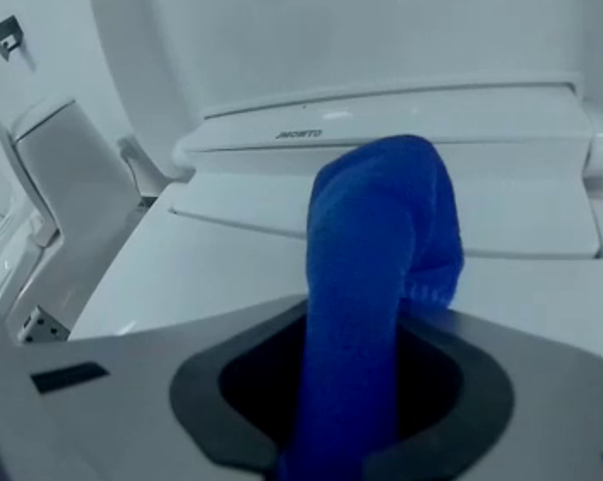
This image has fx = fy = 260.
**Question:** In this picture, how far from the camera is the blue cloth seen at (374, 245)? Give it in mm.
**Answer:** 81 mm.

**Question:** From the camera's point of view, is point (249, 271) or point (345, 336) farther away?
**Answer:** Point (249, 271).

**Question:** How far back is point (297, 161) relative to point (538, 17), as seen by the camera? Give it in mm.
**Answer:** 104 mm.

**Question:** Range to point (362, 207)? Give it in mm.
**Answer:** 84 mm.

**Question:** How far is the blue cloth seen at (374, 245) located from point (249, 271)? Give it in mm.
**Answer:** 99 mm.

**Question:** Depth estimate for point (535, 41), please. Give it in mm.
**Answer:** 73 mm.

